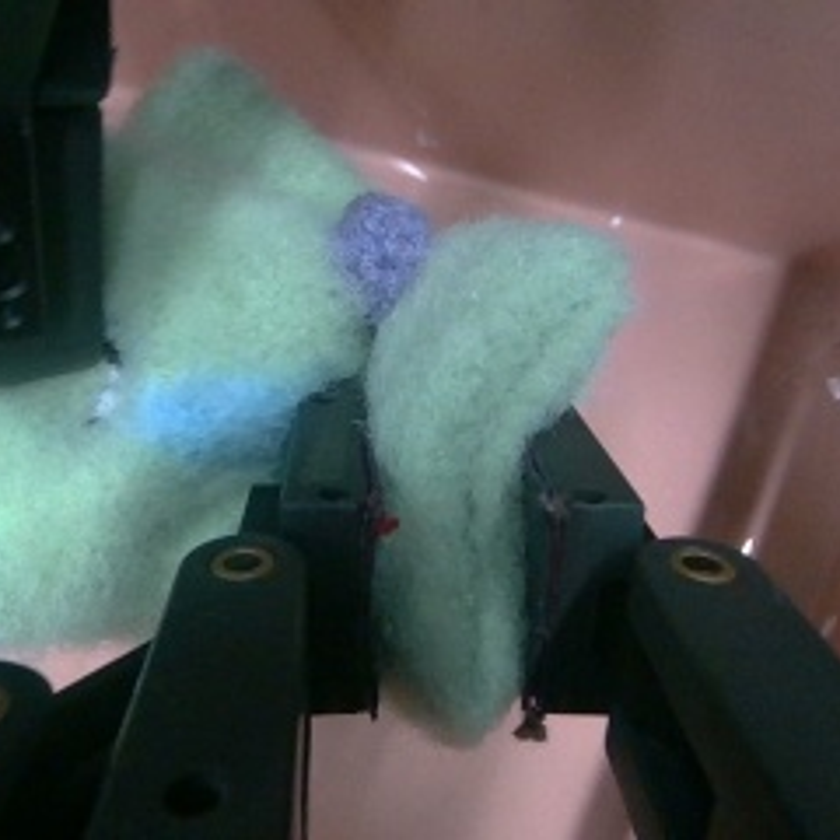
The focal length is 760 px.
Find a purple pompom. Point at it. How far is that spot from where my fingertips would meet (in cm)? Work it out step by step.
Where the fingertips would meet: pixel (421, 471), depth ~ 11.4 cm
Purple pompom: pixel (379, 246), depth ~ 9.2 cm
Forward = object depth - fingertip depth = 9.2 - 11.4 = -2.2 cm
Right of the fingertips ~ -0.7 cm
Down from the fingertips ~ -2.8 cm
Total distance = sqrt(forward**2 + right**2 + down**2) = sqrt((-2.2)**2 + (-0.7)**2 + (-2.8)**2) = 3.6 cm
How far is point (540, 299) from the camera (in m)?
0.084
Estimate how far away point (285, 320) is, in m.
0.090
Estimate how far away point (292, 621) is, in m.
0.061
